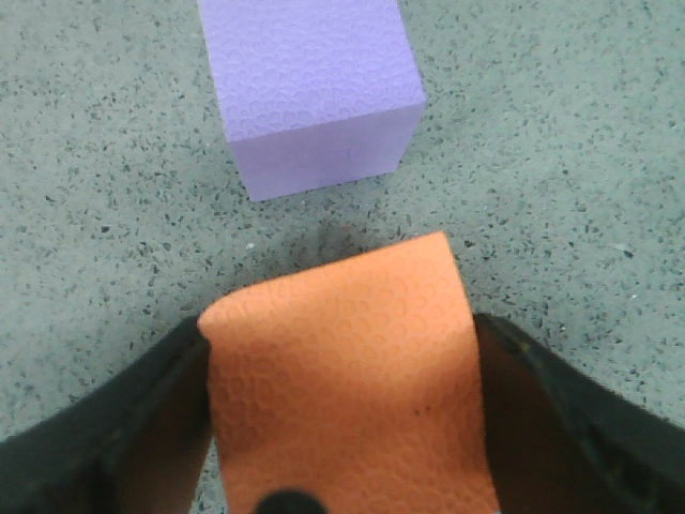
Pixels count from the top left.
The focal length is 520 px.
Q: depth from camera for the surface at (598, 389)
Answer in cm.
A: 8.3
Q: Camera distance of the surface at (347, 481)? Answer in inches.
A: 4.1
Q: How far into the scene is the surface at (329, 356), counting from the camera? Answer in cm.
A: 10.6
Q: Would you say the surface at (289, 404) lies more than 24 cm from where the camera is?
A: Nope
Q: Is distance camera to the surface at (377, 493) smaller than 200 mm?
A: Yep
